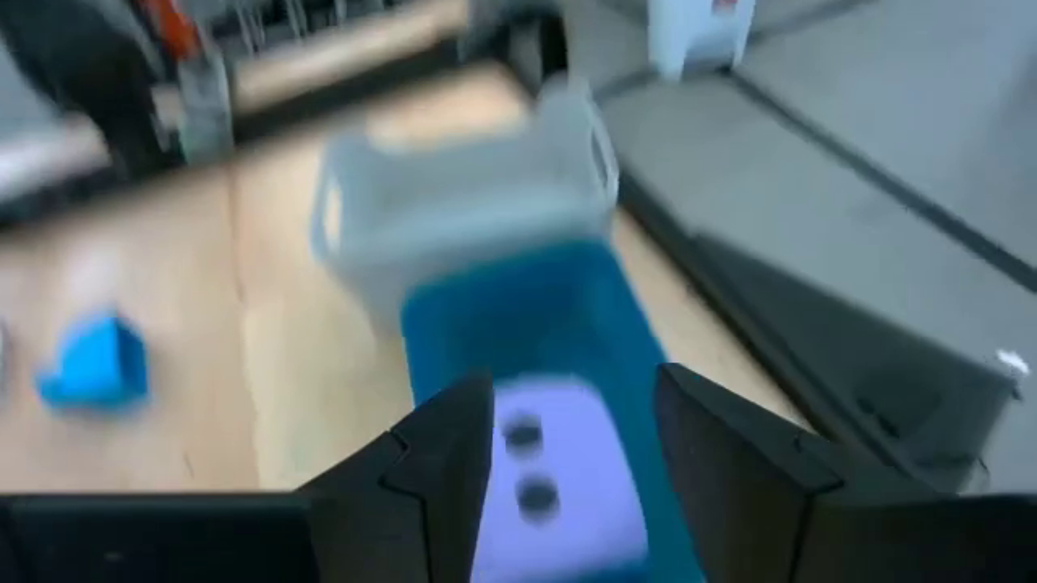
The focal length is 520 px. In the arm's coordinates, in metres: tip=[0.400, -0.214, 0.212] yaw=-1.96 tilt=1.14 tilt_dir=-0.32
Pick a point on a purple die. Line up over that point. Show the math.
Purple die: at (543, 470)
Where the gripper would land: (599, 560)
Error right in the picture ~ -0.018 m
Error up in the picture ~ 0.033 m
Picture right, in the arm's axes = (cos(yaw), sin(yaw)) = (cos(-1.96), sin(-1.96)) = (-0.379, -0.925)
Picture up, in the arm's axes = (-sin(yaw), cos(yaw)) = (0.925, -0.379)
Move = error right * picture right + error up * picture up = -0.018 * (-0.379, -0.925) + 0.033 * (0.925, -0.379) = (0.037, 0.004) m
New position = tip + move = (0.400, -0.214) + (0.037, 0.004) = (0.437, -0.210) m
Distance to move = sqrt(0.037**2 + 0.004**2) = 0.037 m
Already lined up (within 0.02 m)? 0.037 >= 0.02, so no
